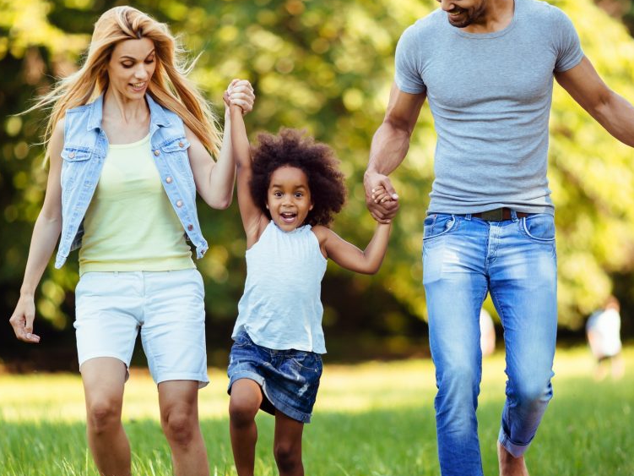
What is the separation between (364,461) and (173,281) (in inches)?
165

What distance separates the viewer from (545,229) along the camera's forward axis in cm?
913

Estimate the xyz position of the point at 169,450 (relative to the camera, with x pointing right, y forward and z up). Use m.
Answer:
(-0.92, 13.08, -1.32)

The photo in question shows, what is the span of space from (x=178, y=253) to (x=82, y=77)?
930mm

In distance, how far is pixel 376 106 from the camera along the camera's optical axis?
30.2m

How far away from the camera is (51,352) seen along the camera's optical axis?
44327 mm

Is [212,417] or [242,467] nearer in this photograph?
[242,467]

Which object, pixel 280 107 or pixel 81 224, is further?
pixel 280 107

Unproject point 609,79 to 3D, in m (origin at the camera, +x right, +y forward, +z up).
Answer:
(4.56, 32.74, 2.47)

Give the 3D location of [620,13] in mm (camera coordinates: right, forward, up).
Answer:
(5958, 41279, 4386)

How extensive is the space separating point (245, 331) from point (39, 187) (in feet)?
79.7

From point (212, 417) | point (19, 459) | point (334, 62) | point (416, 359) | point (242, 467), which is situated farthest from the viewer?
point (416, 359)

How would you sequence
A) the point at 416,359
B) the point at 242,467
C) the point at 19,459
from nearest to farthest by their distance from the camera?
the point at 242,467 → the point at 19,459 → the point at 416,359

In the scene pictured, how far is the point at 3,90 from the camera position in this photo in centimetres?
3576

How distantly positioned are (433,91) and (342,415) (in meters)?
8.85

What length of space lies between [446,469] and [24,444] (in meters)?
4.22

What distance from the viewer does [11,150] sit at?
34721 millimetres

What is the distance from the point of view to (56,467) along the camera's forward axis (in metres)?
10.7

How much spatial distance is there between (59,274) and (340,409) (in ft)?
46.7

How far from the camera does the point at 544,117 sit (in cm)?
916

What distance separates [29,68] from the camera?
33.7 meters

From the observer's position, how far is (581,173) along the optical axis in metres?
34.3

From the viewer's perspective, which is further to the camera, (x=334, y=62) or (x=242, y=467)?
(x=334, y=62)
